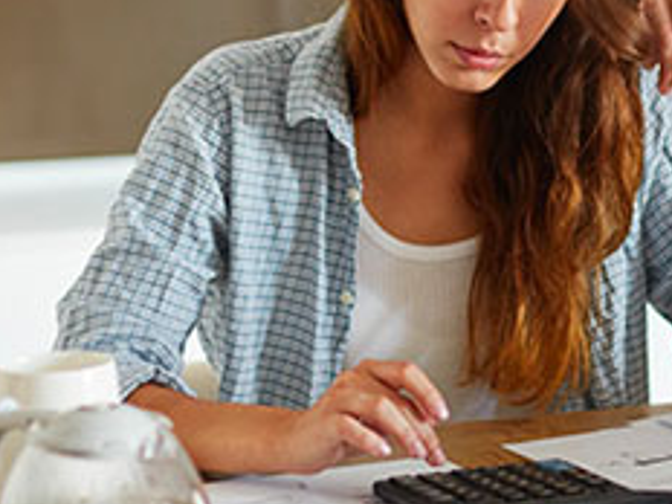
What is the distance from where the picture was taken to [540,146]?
78.6 inches

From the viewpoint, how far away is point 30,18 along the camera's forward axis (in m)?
3.83

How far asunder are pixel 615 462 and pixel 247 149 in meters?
0.49

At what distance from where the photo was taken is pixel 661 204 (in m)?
2.02

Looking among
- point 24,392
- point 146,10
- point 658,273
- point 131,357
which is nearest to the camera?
point 24,392

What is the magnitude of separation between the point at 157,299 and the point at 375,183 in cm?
31

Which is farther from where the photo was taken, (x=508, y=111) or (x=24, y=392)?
(x=508, y=111)

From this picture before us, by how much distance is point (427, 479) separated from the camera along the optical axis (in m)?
1.52

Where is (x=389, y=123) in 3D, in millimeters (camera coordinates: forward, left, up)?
(2016, -53, 127)

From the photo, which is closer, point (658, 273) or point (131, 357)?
point (131, 357)

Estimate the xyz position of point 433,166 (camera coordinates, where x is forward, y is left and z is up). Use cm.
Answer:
(202, -10, 8)

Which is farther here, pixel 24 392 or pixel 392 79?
pixel 392 79

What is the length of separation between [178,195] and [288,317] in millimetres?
188

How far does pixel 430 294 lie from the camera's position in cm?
199

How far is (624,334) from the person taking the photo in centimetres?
205

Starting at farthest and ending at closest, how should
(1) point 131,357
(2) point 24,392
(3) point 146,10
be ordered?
(3) point 146,10, (1) point 131,357, (2) point 24,392

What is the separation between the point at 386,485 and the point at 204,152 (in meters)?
0.47

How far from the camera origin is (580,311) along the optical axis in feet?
6.46

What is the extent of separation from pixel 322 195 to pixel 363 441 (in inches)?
19.0

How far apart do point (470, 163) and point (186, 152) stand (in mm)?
312

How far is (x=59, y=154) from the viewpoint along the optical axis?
153 inches

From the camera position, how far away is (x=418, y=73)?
2.02 metres

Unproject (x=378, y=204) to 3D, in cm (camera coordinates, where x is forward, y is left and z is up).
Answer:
(199, -4, 5)
